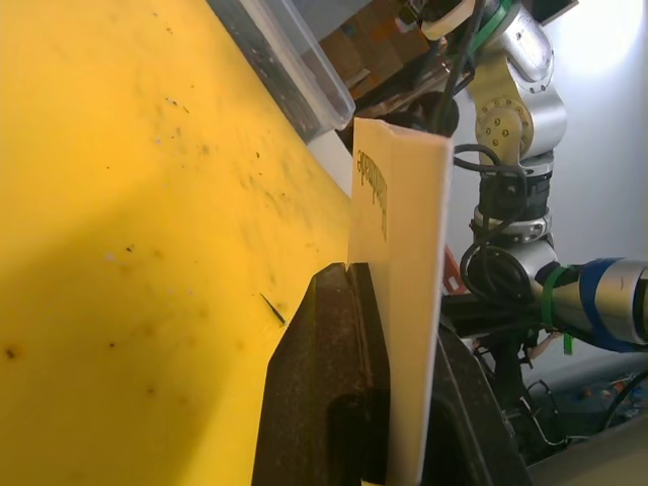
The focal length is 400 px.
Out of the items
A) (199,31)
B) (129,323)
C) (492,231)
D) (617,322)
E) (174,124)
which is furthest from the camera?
(492,231)

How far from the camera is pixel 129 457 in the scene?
93 millimetres

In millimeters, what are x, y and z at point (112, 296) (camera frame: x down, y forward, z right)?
(14, 109, -58)

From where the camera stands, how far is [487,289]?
423 mm

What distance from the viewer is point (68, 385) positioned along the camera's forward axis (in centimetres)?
8.9

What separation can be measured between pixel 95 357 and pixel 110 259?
0.096 feet

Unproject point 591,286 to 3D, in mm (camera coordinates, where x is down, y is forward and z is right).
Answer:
(37, 348, 236)

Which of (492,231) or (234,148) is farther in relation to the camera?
(492,231)

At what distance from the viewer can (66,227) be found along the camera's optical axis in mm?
106

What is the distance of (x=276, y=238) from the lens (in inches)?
8.06

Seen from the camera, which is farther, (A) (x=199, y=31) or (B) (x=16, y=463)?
(A) (x=199, y=31)

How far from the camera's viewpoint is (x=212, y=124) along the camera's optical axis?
204 millimetres

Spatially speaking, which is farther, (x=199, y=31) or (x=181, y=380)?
(x=199, y=31)

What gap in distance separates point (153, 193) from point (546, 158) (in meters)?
0.369

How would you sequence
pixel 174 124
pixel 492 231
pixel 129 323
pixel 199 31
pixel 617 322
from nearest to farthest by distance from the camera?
pixel 129 323 < pixel 174 124 < pixel 199 31 < pixel 617 322 < pixel 492 231

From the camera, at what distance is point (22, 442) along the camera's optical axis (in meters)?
0.077

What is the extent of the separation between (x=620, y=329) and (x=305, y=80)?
1.107ft

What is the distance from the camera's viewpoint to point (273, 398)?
2.40 inches

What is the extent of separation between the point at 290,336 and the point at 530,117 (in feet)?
1.190

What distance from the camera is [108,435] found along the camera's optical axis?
0.299 feet

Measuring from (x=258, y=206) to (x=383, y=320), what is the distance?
0.489 ft

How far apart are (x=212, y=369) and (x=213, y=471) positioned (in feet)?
0.096

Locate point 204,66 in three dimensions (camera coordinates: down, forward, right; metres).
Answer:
(-0.102, 0.227, -0.069)
